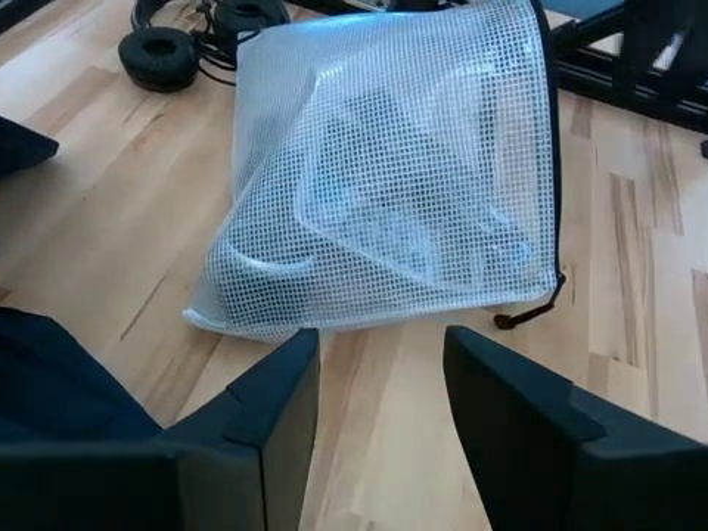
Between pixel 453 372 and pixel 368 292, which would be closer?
pixel 453 372

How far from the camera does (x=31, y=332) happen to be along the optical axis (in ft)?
0.787

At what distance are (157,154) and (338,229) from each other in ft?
0.700

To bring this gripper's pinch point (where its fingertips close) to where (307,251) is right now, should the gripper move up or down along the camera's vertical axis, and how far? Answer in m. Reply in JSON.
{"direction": "up", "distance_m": 0.028}

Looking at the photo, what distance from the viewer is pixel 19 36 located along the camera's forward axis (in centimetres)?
45.7

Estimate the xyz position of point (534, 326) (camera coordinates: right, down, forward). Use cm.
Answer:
(13.4, 4.5, 35.6)

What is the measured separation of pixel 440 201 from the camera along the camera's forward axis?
276 millimetres

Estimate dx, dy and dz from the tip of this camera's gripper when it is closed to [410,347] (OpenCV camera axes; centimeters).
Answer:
(3.1, 3.6, 22.0)

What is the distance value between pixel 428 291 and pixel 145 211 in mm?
227

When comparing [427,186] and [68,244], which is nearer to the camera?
[427,186]

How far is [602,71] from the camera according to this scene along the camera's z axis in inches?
21.78

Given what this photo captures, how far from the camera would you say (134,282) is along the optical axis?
1.065 ft

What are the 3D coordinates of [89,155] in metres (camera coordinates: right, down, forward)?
(-0.217, -0.090, 0.385)

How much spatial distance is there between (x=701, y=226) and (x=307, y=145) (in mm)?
393

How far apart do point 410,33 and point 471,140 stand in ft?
0.255

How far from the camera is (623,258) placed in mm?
411

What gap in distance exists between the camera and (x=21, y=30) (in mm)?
464

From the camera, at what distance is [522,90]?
263mm

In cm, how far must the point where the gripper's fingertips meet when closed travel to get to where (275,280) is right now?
17.2

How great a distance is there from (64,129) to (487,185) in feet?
1.151

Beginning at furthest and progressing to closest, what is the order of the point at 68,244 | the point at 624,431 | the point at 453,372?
the point at 68,244 > the point at 453,372 > the point at 624,431

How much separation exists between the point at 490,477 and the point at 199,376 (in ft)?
0.806

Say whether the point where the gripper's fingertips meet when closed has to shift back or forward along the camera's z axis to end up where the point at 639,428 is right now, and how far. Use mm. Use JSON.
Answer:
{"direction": "back", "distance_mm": 47}

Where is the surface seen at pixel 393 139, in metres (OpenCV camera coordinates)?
(0.022, -0.073, 0.277)

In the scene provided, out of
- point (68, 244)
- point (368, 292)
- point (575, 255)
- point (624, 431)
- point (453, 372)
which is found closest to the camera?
point (624, 431)

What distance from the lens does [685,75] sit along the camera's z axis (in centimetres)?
29.1

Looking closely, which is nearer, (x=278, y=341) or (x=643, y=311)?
(x=278, y=341)
